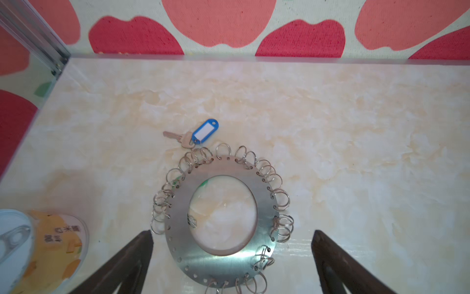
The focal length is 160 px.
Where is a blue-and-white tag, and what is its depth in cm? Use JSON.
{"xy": [204, 131], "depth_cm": 25.3}
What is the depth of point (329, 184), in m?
0.226
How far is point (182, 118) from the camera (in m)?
0.265
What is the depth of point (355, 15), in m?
0.292
